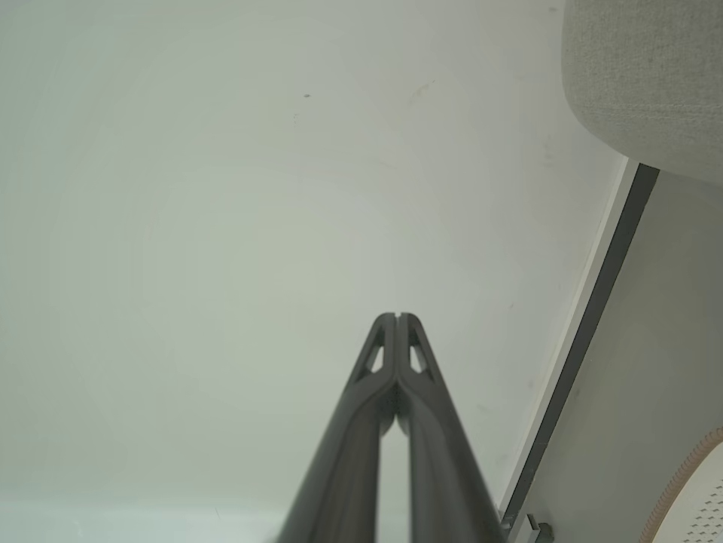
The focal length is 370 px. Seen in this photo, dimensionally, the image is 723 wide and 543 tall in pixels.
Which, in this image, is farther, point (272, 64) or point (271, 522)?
point (271, 522)

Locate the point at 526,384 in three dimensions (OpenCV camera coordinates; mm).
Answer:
(358, 247, 754)

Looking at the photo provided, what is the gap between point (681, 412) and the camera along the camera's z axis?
49.1 cm

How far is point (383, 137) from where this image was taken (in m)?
0.585

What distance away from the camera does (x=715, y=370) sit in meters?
0.445

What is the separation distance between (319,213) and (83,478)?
92.0 cm

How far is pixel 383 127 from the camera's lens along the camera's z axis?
579mm

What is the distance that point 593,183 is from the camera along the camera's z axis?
591 mm

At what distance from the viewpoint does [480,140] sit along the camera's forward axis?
57.8 centimetres

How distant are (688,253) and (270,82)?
0.686 meters

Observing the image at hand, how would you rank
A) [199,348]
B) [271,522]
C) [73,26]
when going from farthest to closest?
[271,522]
[199,348]
[73,26]

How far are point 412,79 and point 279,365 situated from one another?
0.574m

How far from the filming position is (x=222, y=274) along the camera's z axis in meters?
0.690

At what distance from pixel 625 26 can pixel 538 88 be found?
0.354 metres

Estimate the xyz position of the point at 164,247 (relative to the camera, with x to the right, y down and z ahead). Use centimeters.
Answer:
(-34.0, -3.9, 67.4)

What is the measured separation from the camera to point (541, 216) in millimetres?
616

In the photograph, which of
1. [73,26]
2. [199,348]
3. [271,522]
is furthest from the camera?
[271,522]

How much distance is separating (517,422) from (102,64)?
1002 mm

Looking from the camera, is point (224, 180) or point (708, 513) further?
point (224, 180)

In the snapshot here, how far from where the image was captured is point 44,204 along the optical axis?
65.1 cm

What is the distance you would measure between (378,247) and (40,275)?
0.610 meters

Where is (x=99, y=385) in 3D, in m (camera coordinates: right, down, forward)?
(-0.551, 0.240, 0.800)
